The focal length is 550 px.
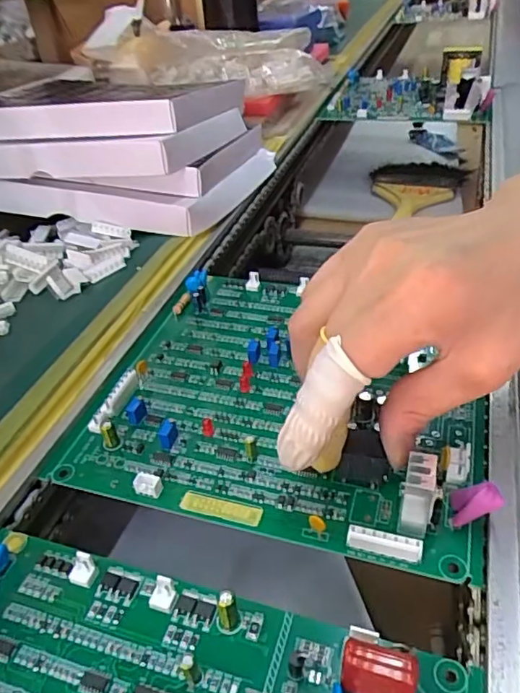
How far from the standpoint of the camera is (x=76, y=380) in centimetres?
28.5

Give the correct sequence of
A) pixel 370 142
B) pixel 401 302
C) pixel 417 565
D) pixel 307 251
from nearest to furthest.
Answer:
1. pixel 401 302
2. pixel 417 565
3. pixel 307 251
4. pixel 370 142

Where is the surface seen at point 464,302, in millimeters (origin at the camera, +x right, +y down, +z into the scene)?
(67, -14, 181)

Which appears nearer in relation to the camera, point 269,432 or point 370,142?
point 269,432

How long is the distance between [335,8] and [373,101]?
46.6cm

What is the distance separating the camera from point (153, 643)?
0.190 meters

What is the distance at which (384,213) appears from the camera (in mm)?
645

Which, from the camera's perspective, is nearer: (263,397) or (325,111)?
(263,397)

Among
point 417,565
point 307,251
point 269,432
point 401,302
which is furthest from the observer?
point 307,251

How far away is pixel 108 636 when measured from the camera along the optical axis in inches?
7.57

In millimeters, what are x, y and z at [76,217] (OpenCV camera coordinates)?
(-138, -97, 415)

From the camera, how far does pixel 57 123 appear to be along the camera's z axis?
40.4cm

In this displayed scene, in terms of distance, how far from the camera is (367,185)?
69.9 cm

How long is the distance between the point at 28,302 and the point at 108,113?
144 mm

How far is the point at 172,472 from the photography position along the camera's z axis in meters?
0.246

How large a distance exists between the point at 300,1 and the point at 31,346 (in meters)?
0.852

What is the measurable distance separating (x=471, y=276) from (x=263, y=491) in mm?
121

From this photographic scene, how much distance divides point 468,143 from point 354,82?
0.591 feet

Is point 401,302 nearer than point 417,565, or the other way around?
point 401,302

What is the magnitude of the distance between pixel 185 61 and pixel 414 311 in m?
0.537

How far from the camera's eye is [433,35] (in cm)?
172.1

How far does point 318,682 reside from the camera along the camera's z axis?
17.6 centimetres

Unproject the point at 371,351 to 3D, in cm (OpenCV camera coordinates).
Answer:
(3.7, 0.2, 18.2)
